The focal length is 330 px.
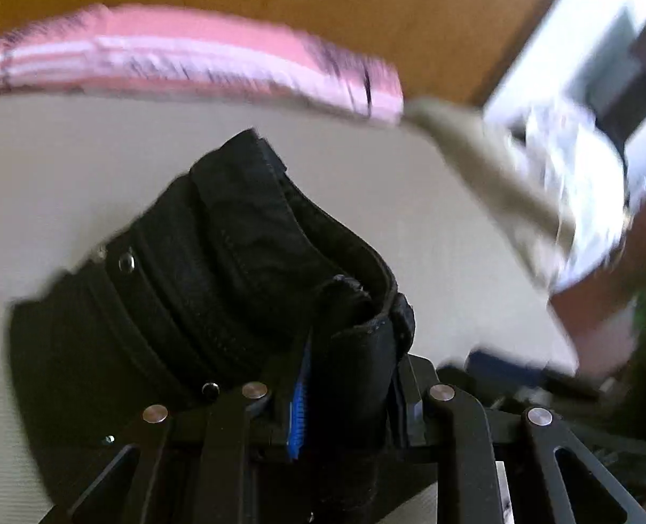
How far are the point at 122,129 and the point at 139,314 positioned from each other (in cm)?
27.5

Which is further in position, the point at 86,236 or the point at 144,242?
the point at 86,236

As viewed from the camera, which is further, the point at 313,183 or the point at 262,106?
the point at 262,106

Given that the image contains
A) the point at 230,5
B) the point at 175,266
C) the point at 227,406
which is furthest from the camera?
the point at 230,5

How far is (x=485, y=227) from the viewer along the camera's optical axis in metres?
0.52

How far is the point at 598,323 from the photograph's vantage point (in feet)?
4.75

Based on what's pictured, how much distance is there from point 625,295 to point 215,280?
2467mm

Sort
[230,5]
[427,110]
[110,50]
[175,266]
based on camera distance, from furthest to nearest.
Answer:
1. [427,110]
2. [230,5]
3. [110,50]
4. [175,266]

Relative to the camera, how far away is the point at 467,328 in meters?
0.35

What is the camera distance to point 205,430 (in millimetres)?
73

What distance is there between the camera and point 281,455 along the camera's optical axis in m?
0.07

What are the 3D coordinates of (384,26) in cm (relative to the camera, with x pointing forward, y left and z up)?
(52.4, -11.4, 46.6)

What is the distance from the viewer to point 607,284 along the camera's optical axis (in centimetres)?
152.0

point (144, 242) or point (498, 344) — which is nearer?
point (144, 242)

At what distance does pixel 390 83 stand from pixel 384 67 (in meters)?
0.04

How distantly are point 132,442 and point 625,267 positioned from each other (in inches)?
100.80

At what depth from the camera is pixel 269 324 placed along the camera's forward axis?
134mm

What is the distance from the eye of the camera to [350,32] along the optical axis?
522 mm

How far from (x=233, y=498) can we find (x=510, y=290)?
19.32 inches

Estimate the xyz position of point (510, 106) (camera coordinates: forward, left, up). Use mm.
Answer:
(797, -564, 468)

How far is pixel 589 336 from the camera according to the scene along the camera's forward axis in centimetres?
142.7

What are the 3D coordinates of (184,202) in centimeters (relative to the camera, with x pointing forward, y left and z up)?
(15.0, 6.8, 2.8)

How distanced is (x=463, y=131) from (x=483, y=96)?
0.21 metres
